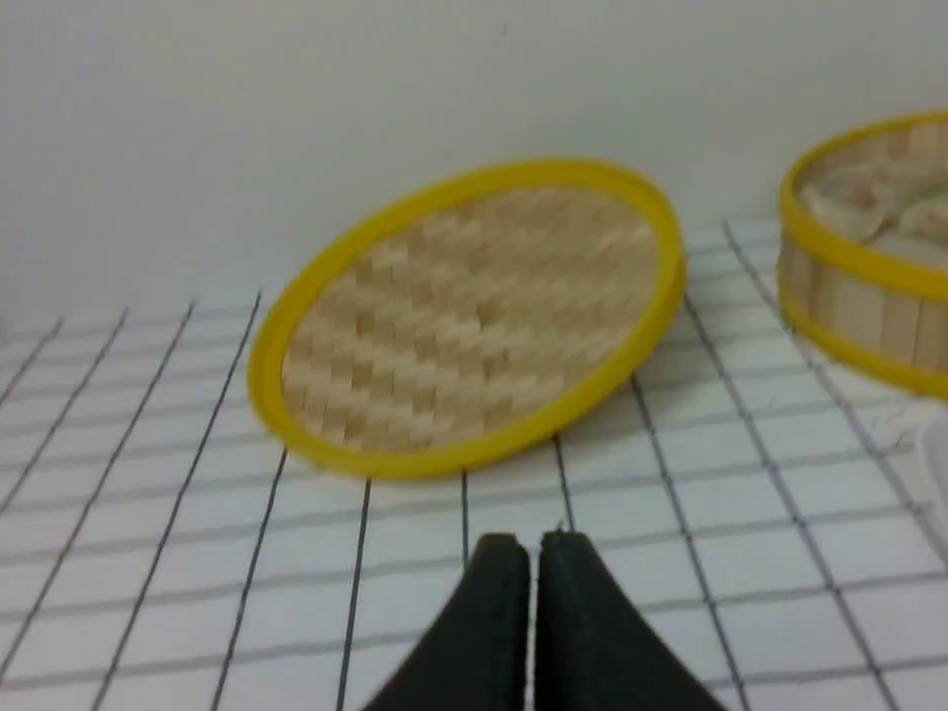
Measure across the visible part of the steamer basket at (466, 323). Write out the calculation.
Physical span ≈ 24.4 cm
Edges: (259, 417), (676, 225)
Span in pixels = √((676 − 259)² + (417 − 225)²) = 459 px
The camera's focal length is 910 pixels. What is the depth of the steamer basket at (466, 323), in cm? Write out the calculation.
Distance = focal length × physical span / span in pixels = 910 × 24.4 / 459 = 48.4 cm
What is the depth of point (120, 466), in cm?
48.1
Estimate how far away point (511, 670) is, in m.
0.083
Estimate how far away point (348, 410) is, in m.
0.493
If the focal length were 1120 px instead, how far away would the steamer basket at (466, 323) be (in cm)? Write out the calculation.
Distance = focal length × physical span / span in pixels = 1120 × 24.4 / 459 = 59.5 cm
